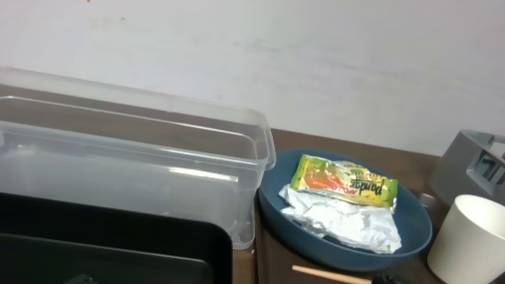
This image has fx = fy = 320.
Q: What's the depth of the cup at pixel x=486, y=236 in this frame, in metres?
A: 0.301 metres
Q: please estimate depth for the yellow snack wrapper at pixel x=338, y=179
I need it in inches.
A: 17.3 inches
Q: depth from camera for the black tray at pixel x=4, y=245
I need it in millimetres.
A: 289 millimetres
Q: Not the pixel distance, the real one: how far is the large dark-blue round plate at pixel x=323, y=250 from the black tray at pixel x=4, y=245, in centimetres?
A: 29.5 centimetres
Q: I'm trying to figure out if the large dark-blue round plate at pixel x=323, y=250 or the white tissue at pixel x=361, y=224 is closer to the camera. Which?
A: the large dark-blue round plate
